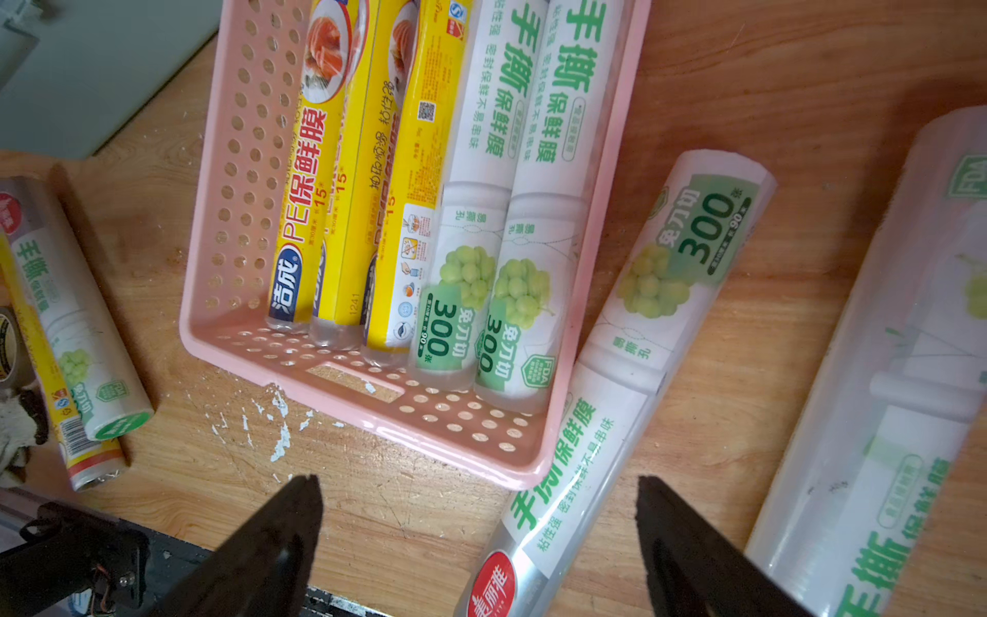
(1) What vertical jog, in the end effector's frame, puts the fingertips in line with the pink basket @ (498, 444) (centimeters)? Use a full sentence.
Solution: The gripper's vertical error to the pink basket @ (498, 444), expressed in its own frame, is 5.4 cm down.
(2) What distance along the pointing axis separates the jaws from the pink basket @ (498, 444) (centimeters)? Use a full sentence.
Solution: The pink basket @ (498, 444) lies ahead of the gripper tips, along the gripper axis, by 6.7 cm.
